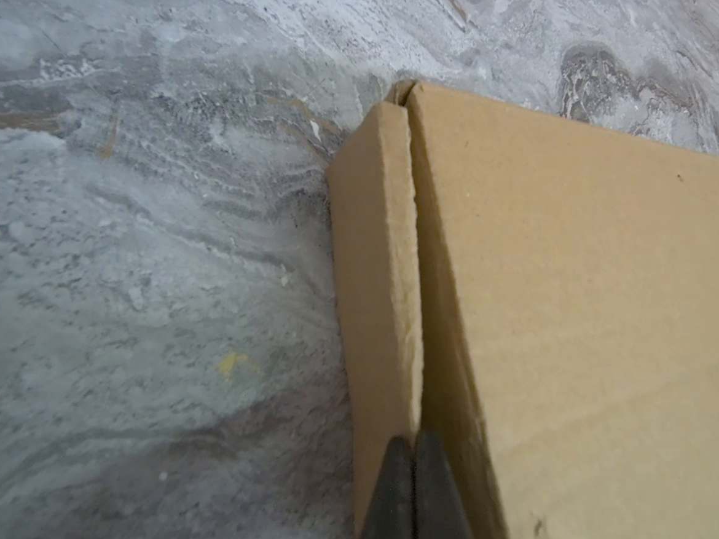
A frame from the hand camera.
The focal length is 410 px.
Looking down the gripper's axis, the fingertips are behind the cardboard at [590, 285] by 50 mm.
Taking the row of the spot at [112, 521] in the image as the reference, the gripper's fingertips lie above it.
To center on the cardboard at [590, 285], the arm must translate right.
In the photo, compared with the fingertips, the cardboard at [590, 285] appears higher.
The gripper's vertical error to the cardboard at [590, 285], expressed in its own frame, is 10 mm up.
